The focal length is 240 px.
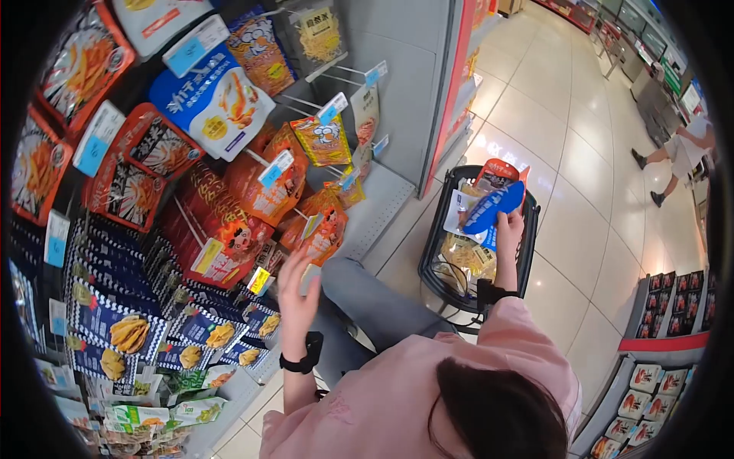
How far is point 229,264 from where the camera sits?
1.828ft

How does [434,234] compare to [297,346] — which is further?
[434,234]

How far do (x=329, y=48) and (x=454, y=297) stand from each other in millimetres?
766

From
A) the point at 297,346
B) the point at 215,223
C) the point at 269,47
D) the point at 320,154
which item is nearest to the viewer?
the point at 297,346

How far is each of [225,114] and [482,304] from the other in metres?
0.660

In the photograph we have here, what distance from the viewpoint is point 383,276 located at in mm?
1066

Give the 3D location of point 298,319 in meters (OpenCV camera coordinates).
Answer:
(-0.107, 0.150, 0.333)

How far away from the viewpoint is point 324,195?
0.812 metres

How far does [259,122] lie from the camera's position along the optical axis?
1.455 feet

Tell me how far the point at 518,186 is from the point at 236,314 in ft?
2.653

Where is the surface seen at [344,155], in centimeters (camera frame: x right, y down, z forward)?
(-7.2, -21.4, 72.6)

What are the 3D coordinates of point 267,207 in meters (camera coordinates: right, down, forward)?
(-0.266, -0.042, 0.589)

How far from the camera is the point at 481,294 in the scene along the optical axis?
1.440 ft

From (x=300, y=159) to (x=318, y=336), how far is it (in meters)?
0.497

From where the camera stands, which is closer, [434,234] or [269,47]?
[269,47]

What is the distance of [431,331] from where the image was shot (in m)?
0.508

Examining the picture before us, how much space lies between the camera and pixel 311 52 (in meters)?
0.436

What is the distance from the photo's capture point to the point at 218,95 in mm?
337

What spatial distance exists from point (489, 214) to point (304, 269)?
1.252 feet

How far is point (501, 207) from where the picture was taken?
1.434ft

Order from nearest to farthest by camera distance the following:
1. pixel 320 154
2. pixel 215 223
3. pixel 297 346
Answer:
pixel 297 346 < pixel 215 223 < pixel 320 154

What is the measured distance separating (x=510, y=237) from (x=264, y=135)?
67.8 cm

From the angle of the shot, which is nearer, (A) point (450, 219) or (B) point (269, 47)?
(B) point (269, 47)
